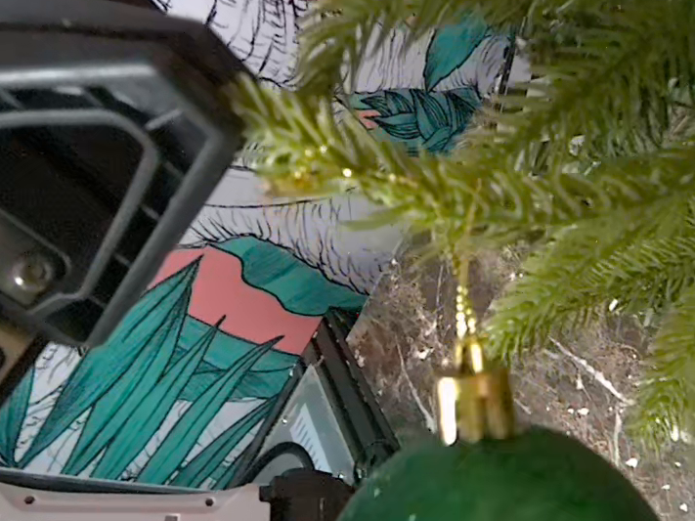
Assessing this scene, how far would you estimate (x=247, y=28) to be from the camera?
2.166 ft

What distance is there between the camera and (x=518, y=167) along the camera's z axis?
120mm

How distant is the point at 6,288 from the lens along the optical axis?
5.22 inches

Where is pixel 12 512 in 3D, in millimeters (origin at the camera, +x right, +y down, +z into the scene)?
(-207, 147, 486)

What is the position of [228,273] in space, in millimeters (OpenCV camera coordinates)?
(-126, 10, 786)

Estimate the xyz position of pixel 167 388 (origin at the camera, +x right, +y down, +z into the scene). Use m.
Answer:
(-0.198, 0.134, 0.835)

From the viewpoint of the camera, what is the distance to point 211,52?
0.313 feet

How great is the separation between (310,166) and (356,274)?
736 mm

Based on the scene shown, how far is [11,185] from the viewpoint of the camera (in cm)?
12.6

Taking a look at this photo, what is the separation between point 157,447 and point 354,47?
822 millimetres

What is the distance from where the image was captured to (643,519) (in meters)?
0.089

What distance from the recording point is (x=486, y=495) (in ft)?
0.291

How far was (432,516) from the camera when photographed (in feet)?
0.295

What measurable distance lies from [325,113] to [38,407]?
77.8 cm

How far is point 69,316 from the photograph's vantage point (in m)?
0.140

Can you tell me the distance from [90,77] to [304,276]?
0.725 metres

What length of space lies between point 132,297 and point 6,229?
0.076 feet

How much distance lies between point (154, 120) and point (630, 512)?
8.4 centimetres
